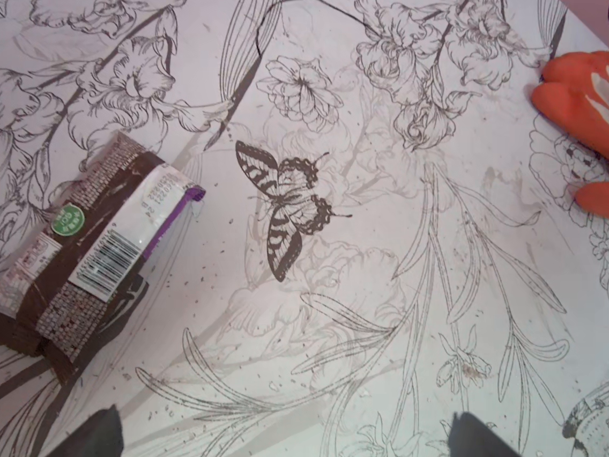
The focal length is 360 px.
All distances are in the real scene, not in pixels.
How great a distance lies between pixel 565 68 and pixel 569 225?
0.422 feet

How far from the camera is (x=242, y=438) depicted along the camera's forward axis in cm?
19.3

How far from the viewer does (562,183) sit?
307 mm

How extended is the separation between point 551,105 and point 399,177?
15.8cm

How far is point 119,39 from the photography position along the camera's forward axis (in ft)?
0.793

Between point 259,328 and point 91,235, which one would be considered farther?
point 259,328

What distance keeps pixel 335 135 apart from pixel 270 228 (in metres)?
0.084

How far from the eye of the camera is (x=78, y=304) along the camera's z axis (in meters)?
0.176

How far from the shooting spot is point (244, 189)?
0.234 metres

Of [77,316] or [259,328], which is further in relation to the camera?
[259,328]

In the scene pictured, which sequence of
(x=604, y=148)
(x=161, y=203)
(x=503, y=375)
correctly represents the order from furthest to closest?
(x=604, y=148) > (x=503, y=375) > (x=161, y=203)

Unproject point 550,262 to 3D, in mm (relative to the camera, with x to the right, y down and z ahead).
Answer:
(181, 23, 280)

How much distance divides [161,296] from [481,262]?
0.217m

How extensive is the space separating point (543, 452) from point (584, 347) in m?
0.076

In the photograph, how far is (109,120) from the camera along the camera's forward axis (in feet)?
0.736

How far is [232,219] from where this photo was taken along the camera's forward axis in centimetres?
22.7

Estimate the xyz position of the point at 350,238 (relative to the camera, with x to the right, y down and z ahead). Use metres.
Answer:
(0.029, 0.006, 0.243)

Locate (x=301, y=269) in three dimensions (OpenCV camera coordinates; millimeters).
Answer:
(-4, 24, 228)

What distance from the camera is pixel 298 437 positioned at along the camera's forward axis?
201 mm

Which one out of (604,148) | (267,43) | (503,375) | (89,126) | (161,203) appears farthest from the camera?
(604,148)

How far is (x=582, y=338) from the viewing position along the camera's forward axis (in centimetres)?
26.7

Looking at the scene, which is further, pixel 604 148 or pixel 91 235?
pixel 604 148

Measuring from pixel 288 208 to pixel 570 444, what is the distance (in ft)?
0.751
